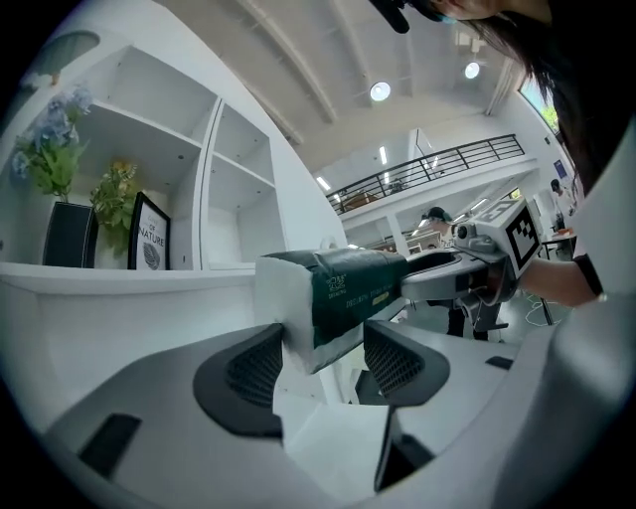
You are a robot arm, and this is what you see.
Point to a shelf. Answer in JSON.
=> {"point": [234, 214]}
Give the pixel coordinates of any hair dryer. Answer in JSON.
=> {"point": null}
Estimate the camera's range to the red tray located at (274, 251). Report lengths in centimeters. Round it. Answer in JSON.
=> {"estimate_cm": null}
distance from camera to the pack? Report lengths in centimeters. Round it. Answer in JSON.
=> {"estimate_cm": 9}
